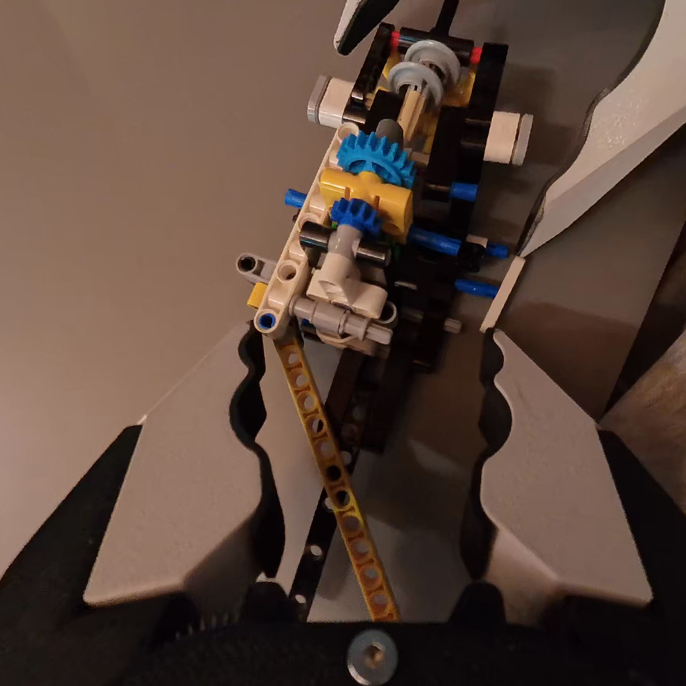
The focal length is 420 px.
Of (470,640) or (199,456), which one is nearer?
(470,640)

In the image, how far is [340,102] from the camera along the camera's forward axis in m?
0.140

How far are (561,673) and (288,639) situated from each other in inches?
1.28

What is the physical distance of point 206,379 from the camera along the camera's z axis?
0.107 m

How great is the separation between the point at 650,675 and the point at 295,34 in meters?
0.236

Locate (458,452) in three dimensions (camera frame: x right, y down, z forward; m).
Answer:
(0.044, 0.041, 0.148)

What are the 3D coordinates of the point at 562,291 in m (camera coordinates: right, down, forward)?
(0.084, -0.019, 0.152)

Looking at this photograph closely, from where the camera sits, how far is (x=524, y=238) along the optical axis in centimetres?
14.7

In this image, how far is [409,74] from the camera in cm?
13.4

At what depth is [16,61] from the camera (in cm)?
21.8

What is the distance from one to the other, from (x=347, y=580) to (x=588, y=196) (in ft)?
0.505

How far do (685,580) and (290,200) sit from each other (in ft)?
0.431

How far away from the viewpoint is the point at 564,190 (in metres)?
0.128

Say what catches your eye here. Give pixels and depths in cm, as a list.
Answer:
- table (70, 141): 20.5 cm
- yellow beam (340, 482): 12.8 cm

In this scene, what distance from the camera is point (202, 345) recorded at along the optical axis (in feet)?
0.575

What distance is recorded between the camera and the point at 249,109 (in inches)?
7.54
